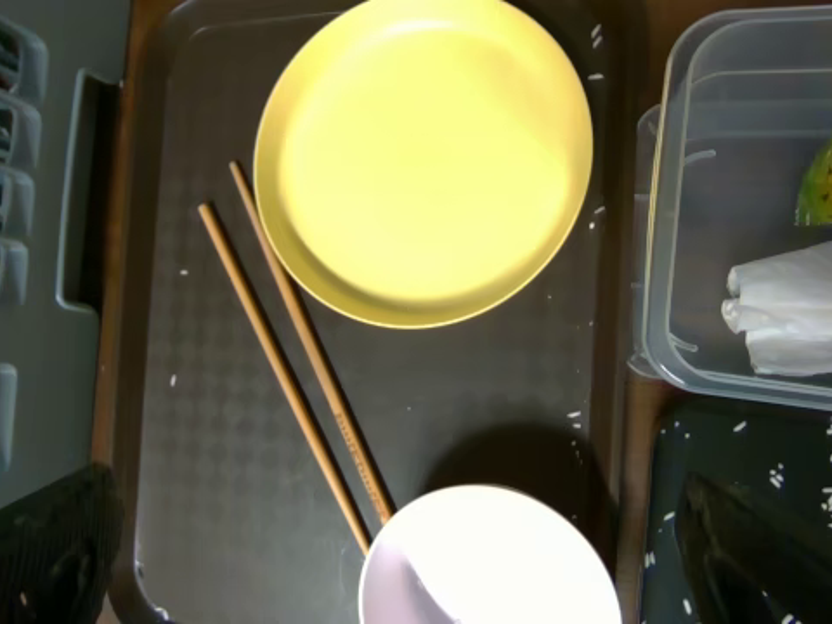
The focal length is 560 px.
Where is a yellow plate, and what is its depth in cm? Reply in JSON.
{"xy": [425, 146], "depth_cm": 31.8}
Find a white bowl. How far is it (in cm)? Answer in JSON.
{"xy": [479, 560], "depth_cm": 29.9}
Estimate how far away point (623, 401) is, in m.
0.29
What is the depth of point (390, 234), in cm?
32.1
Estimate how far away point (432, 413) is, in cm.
31.1
